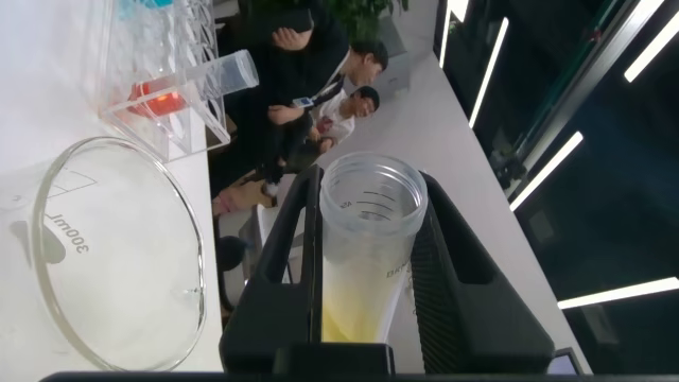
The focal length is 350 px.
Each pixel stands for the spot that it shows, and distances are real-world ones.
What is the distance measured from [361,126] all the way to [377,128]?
0.582 ft

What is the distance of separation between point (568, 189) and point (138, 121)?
4.433m

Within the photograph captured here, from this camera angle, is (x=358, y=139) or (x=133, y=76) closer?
(x=133, y=76)

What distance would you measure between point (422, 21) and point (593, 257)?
321.3 centimetres

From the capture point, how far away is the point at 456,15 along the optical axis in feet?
13.684

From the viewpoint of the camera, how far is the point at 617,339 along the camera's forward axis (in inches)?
150.21

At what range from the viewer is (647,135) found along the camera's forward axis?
9.632 ft

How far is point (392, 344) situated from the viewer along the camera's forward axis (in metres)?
2.809

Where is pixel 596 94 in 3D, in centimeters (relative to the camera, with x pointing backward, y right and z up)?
(-321.0, 244.9, 93.7)

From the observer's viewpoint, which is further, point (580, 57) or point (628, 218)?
point (628, 218)

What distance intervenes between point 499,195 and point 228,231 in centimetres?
242.9

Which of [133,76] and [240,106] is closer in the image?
[133,76]

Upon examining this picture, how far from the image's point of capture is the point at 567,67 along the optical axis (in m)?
3.202

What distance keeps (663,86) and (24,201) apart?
12.744 ft

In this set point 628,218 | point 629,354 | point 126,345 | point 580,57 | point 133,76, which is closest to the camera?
point 126,345

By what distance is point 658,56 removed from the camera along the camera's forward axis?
267.1 cm

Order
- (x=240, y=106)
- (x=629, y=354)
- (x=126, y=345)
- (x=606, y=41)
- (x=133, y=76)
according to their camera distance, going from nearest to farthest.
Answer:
1. (x=126, y=345)
2. (x=133, y=76)
3. (x=240, y=106)
4. (x=606, y=41)
5. (x=629, y=354)

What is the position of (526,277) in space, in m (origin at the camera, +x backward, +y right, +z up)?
(-2.851, 1.583, -0.691)

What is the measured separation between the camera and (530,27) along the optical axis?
357.4 cm

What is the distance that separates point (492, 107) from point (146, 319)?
4831mm

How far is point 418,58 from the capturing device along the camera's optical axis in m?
3.930

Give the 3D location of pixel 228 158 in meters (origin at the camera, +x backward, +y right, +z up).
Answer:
(-1.823, -0.572, 0.190)

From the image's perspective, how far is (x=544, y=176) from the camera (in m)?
3.983
